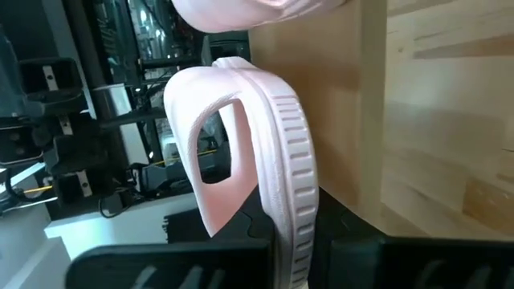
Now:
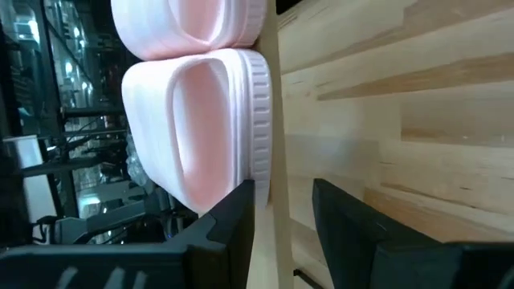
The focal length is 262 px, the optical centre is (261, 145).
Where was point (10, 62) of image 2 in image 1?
[96, 15]
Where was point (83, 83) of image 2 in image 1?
[157, 31]
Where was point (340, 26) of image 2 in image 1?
out of view
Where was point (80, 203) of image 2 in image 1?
[162, 142]
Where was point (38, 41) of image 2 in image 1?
out of view
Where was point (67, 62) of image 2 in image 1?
[142, 10]
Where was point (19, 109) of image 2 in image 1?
[108, 59]
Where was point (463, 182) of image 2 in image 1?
out of view
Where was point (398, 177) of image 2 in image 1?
out of view
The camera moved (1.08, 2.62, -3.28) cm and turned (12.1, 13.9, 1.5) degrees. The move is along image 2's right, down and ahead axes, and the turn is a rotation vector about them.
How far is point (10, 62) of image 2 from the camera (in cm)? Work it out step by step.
In image 1: (96, 15)
Lens distortion: small
Without the rotation = (96, 15) rotated by (-12.1, -13.9, -1.5) degrees = (7, 65)
Shift in x = 7 − 10 = -3 px, too small to triangulate
Depth by eye ≈ 296.3 cm
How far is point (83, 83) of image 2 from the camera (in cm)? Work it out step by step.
In image 1: (157, 31)
Lens distortion: small
Without the rotation = (157, 31) rotated by (-12.1, -13.9, -1.5) degrees = (82, 85)
Shift in y = 85 − 83 = 2 px, too small to triangulate
Depth by eye ≈ 323.0 cm
